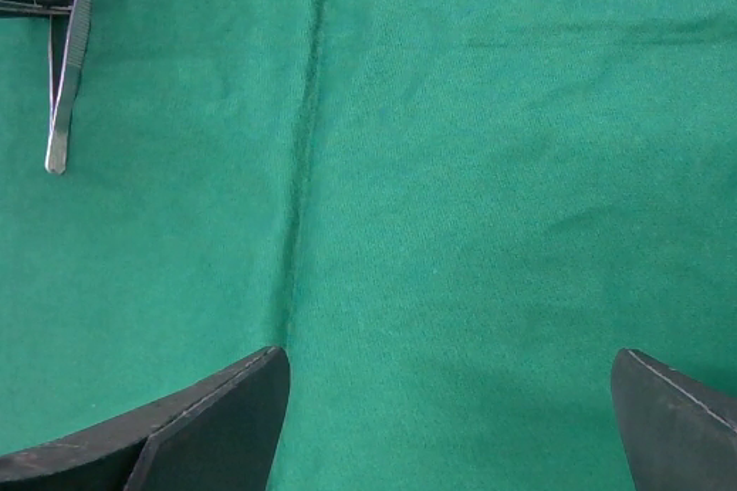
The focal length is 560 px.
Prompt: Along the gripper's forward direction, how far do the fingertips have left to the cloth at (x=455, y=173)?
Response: 102 mm

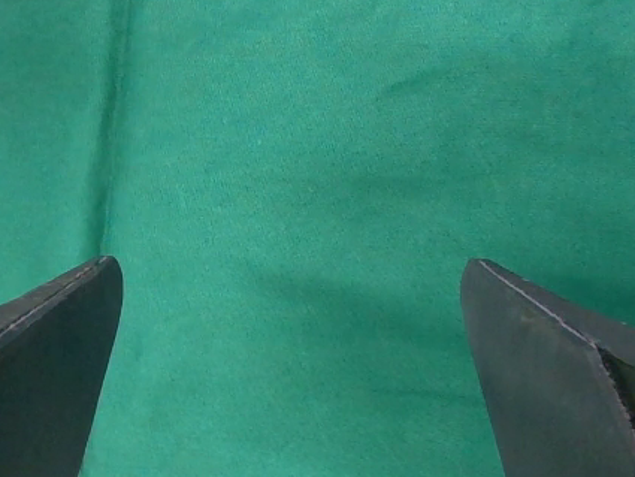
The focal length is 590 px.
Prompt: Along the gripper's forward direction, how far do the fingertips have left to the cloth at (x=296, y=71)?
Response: 99 mm

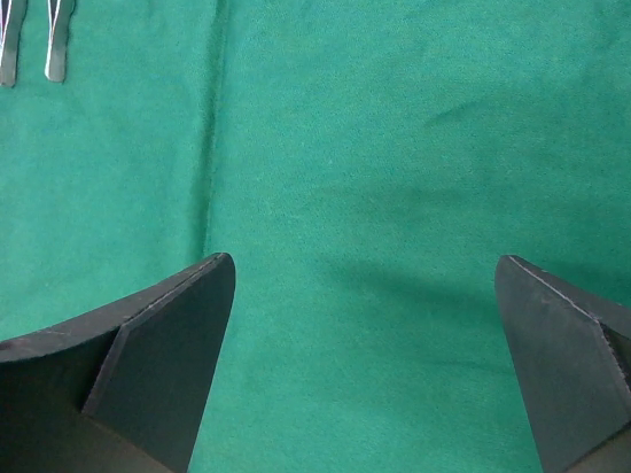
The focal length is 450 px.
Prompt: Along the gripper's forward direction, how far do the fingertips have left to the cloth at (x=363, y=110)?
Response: 89 mm

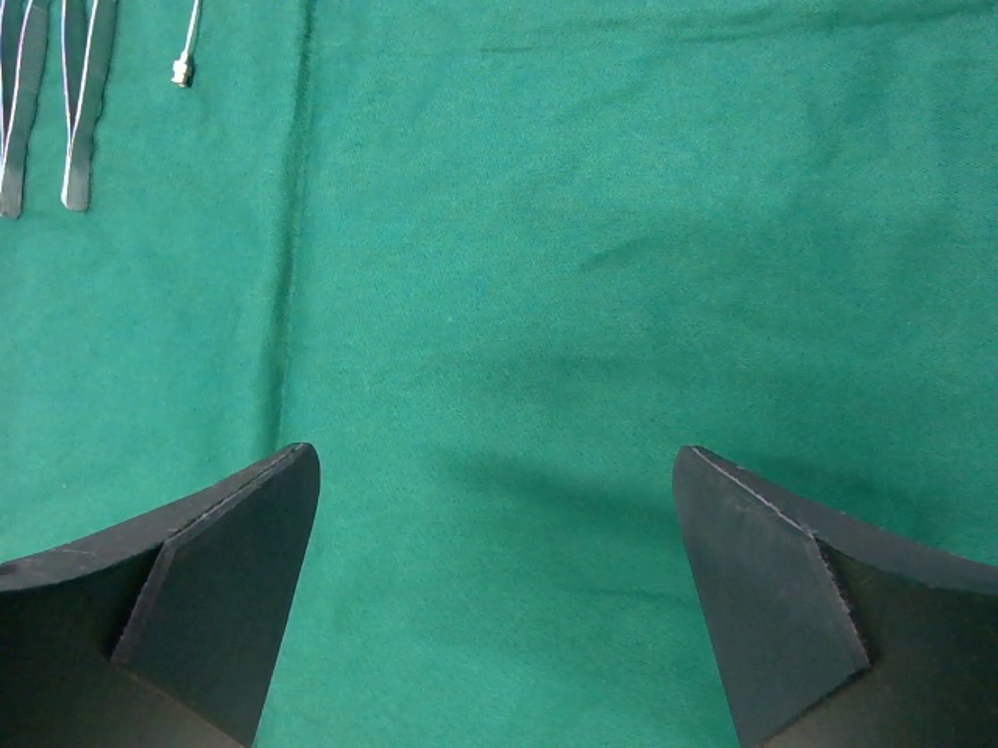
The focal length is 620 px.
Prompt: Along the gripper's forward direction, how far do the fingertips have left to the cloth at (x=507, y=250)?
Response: 88 mm

